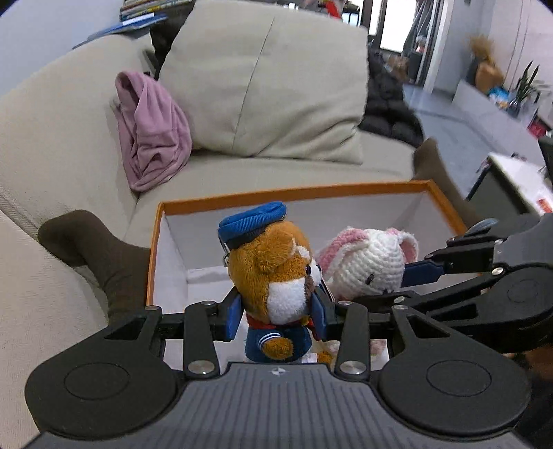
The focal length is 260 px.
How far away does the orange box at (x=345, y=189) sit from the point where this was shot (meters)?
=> 0.24 meters.
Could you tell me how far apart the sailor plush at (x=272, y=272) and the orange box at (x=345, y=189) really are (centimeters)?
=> 15 centimeters.
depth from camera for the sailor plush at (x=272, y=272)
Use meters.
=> 0.12 meters.
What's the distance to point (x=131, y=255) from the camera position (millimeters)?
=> 262 millimeters.
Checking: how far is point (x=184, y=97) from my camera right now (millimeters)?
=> 392 millimeters.
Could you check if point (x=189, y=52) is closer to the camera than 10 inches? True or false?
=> False.
